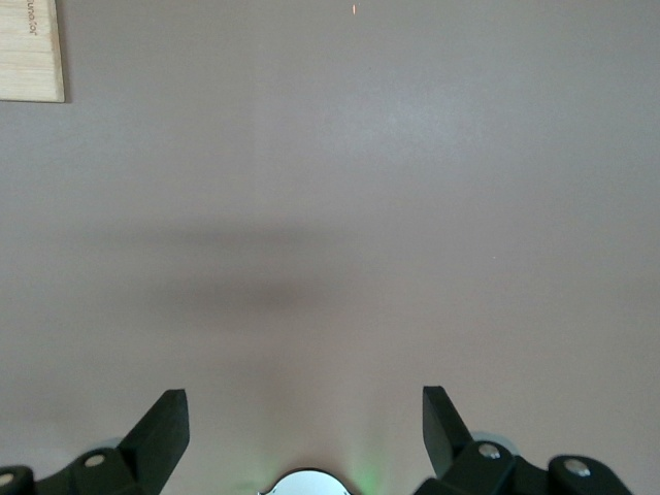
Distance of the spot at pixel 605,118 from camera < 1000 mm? yes
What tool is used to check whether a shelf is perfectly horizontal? A spirit level
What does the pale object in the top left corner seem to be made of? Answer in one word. Wood
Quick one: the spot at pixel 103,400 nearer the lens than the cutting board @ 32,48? no
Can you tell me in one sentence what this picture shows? A mostly bare, smooth grey surface is seen from above two black gripper fingers, with the corner of a pale, flat piece with some lettering on it at the top left.
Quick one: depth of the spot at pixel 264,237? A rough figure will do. 615 mm
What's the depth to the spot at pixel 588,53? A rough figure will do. 550 mm
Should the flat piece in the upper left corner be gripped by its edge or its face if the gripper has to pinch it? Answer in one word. Edge
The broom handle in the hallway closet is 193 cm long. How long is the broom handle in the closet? 193 cm
